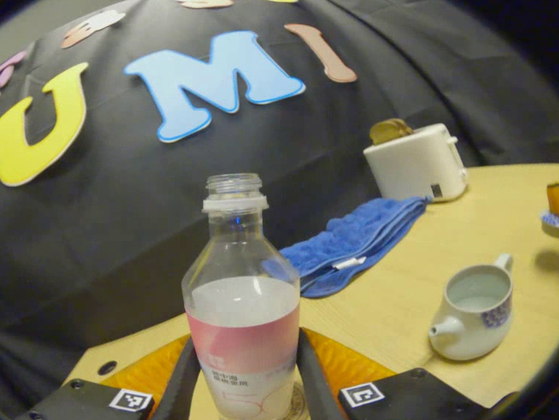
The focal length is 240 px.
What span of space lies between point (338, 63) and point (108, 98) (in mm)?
665

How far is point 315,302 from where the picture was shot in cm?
32.1

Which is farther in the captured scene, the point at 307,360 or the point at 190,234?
the point at 190,234

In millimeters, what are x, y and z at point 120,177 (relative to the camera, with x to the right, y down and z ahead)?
(-320, -84, 400)

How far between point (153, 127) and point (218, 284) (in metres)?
0.477

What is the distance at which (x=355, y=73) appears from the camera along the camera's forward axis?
62.6cm

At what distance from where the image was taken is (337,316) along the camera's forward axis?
0.868 ft

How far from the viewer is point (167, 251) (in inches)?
16.89

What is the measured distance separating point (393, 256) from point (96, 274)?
57.7cm

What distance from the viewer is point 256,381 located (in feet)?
0.296

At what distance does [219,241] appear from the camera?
104 millimetres

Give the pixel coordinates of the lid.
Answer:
(555, 222)

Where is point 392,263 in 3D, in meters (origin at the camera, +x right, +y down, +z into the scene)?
(0.180, 0.090, 0.331)

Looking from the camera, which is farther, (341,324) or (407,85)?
(407,85)

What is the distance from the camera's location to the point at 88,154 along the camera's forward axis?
0.375 m

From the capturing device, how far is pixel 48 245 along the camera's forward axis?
325 mm

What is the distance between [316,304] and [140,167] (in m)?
0.435

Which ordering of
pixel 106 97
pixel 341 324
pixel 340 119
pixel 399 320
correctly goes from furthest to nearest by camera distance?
pixel 340 119, pixel 106 97, pixel 341 324, pixel 399 320
